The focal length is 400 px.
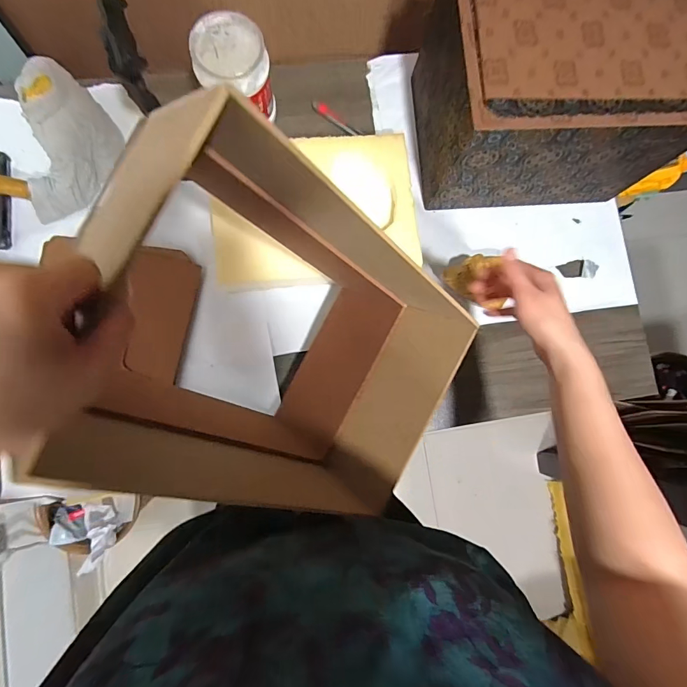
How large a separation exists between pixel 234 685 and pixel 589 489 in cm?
33.9

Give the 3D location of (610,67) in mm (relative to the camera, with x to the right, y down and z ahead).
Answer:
(350, -359, 523)

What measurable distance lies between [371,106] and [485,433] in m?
1.021

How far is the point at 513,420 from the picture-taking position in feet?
4.095

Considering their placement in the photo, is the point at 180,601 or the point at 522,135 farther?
the point at 522,135

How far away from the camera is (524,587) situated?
1.249 m

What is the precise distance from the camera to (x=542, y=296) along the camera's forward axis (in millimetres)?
413

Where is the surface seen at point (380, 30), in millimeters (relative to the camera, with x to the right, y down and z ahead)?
(77, -649, 840)

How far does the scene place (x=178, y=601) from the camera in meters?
0.221

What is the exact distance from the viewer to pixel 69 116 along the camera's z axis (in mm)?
576

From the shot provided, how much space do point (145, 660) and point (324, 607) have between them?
8.9 cm

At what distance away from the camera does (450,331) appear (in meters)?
0.468

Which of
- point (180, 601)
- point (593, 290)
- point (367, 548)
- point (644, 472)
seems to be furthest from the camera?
point (593, 290)

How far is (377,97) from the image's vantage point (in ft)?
2.466

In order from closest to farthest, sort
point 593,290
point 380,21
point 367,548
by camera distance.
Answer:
point 367,548 < point 593,290 < point 380,21

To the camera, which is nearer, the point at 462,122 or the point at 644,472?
the point at 644,472

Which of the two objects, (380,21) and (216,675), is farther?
(380,21)

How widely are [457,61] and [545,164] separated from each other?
0.637ft

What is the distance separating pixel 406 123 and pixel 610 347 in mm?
562

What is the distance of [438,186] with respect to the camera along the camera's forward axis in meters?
0.650

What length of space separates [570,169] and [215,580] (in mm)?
706

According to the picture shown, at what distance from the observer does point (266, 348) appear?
26.45 inches

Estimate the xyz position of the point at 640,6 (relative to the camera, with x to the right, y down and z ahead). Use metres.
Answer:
(0.403, -0.455, 0.545)
